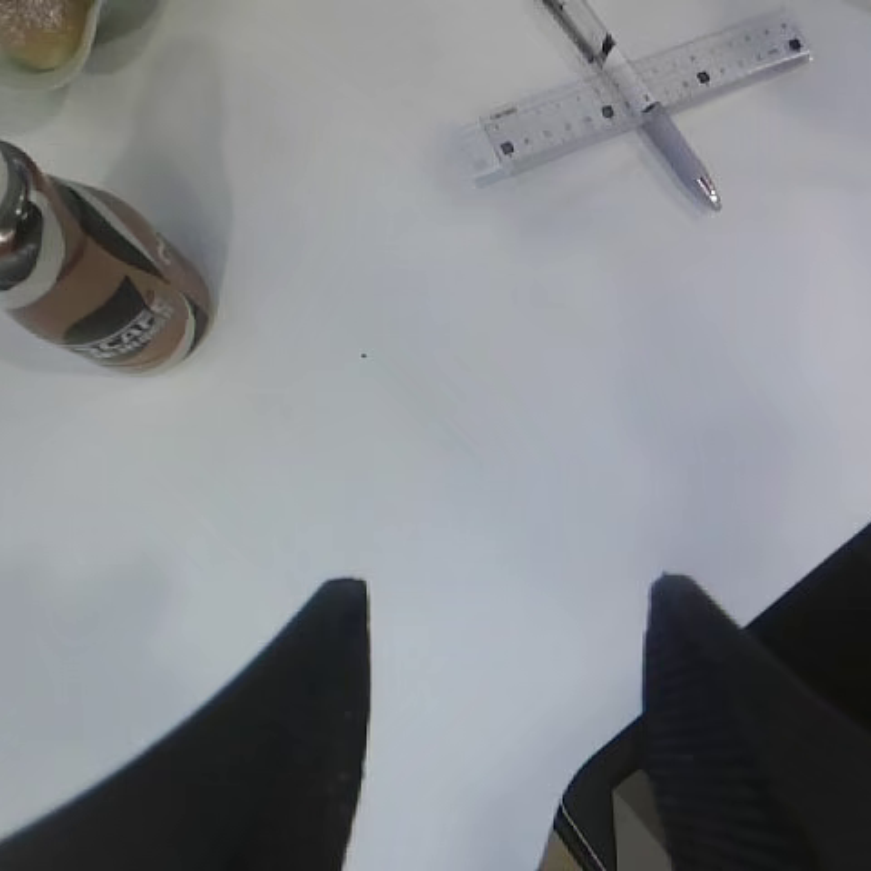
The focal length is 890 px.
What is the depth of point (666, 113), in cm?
40.7
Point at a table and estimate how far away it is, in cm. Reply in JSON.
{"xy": [508, 418], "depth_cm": 39.0}
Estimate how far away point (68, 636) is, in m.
0.372
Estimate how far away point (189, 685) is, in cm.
37.0
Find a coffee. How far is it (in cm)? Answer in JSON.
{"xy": [82, 273], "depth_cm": 29.1}
